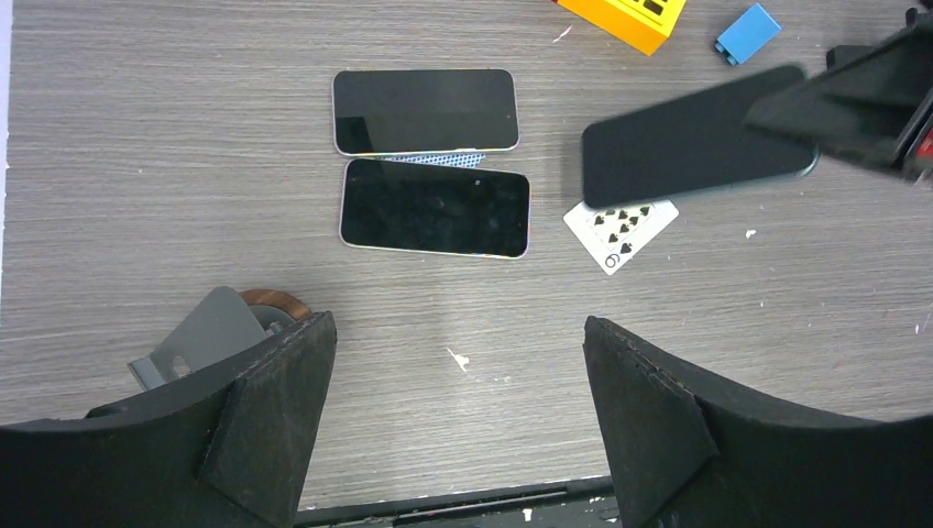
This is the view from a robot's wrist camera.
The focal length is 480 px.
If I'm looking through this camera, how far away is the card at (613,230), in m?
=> 0.400 metres.
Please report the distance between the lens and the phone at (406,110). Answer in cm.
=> 37.7 centimetres.
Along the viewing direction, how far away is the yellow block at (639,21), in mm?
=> 392 millimetres.
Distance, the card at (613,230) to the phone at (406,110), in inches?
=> 7.7 inches.
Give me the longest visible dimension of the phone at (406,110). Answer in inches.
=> 5.7 inches.
